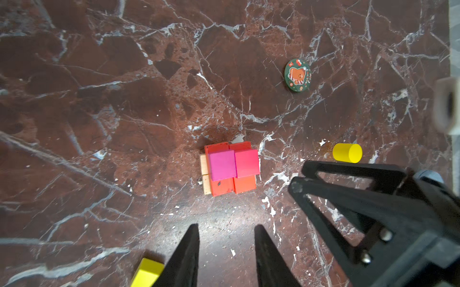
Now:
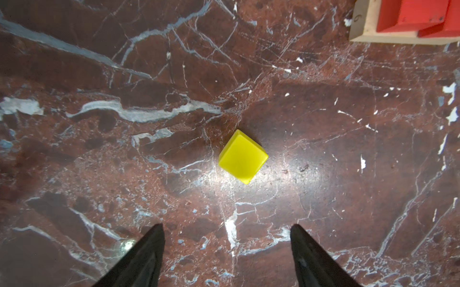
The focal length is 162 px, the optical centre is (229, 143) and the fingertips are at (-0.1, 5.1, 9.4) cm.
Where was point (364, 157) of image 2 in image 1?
[233, 249]
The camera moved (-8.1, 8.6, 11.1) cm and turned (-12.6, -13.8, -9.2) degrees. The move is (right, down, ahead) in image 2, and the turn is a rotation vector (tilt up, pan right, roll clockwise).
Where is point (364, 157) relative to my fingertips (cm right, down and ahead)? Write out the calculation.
In image 1: (233, 249)
Lens distortion: small
Without the rotation = (233, 249) rotated by (12.6, 13.8, 9.2) degrees = (257, 208)
Parallax in x = 257 - 364 = -107 px
Pixels from centre = 257 - 229 = 28 px
Depth = (focal length * move right - pixels from centre * move ahead) / parallax = (162 * (-8.1) - 28 * 11.1) / (-107) = (-1312.2 - 310.8) / (-107) = -1623 / (-107) = 15.2 cm
Right of the camera = (x - centre x) * depth / focal length = (364 - 229) * 15.2 / 162 = 12.7 cm
Down from the camera = (y - centre y) * depth / focal length = (157 - 143) * 15.2 / 162 = 1.3 cm
Offset = (right, down, depth) - fingertips = (12.7, 1.3, 15.2) - (-0.1, 5.1, 9.4) = (12.8, -3.8, 5.8) cm
Between the fingers? no
